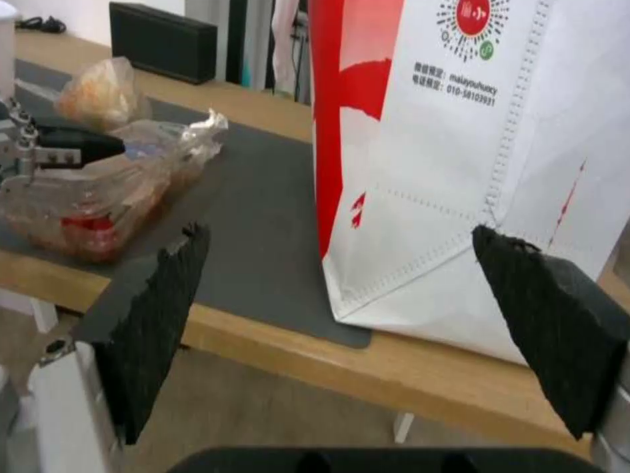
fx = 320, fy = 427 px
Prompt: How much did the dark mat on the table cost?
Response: Can't tell from the photo.

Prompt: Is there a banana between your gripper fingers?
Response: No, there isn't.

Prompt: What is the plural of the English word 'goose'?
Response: The plural of 'goose' is 'geese'.

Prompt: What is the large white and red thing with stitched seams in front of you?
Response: It's a large carrier bag.

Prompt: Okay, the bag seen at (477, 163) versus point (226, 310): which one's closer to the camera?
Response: bag seen at (477, 163)

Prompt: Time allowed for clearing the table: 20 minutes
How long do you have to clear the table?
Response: You gave me 20 minutes to clear the table.

